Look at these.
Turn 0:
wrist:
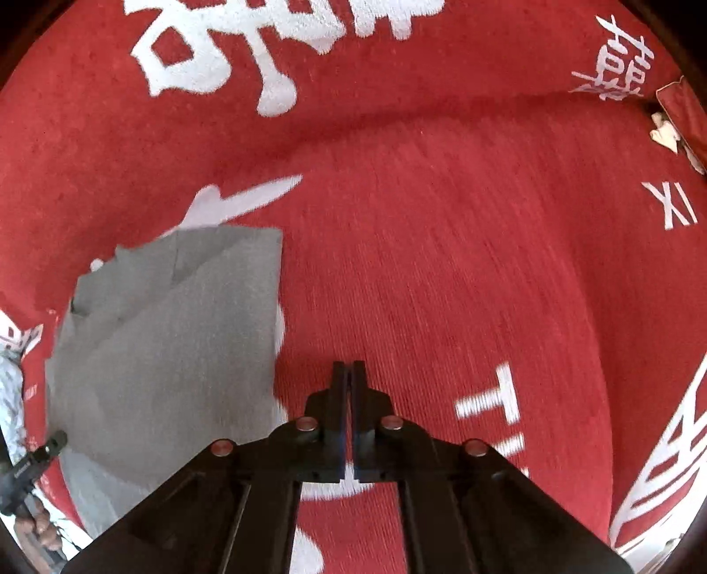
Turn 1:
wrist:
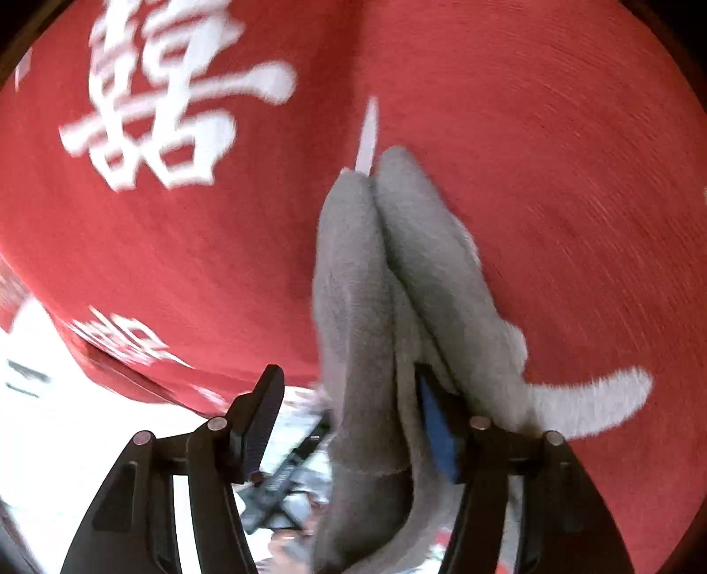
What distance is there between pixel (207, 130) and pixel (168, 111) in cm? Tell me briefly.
The Euclidean distance from pixel (207, 130) to pixel (168, 111) measures 4.6 centimetres.
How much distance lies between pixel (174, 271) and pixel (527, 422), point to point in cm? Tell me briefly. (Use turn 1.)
Pixel (174, 271) and pixel (527, 422) sit about 38.4 centimetres from each other.
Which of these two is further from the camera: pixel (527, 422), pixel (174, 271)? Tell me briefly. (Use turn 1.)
Comparing how far pixel (527, 422) and pixel (174, 271) are from the camera, the farther is pixel (174, 271).
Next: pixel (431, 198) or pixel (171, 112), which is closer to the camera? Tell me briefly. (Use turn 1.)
In the comparison between pixel (431, 198) and pixel (171, 112), the closer to the camera is pixel (431, 198).
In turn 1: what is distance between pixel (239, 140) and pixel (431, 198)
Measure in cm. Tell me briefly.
The straight-line distance between pixel (239, 140) and pixel (431, 198) is 18.8 centimetres.
